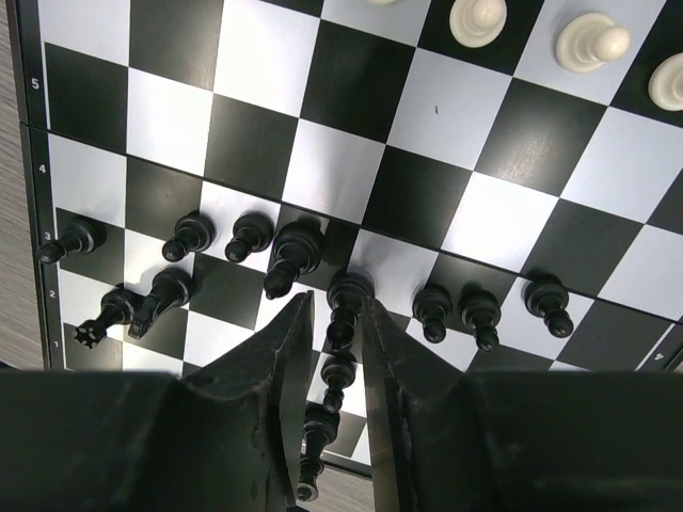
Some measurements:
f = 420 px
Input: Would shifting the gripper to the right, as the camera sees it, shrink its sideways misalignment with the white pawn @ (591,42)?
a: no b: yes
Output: b: yes
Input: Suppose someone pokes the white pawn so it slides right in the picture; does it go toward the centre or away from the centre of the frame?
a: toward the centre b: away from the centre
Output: b: away from the centre
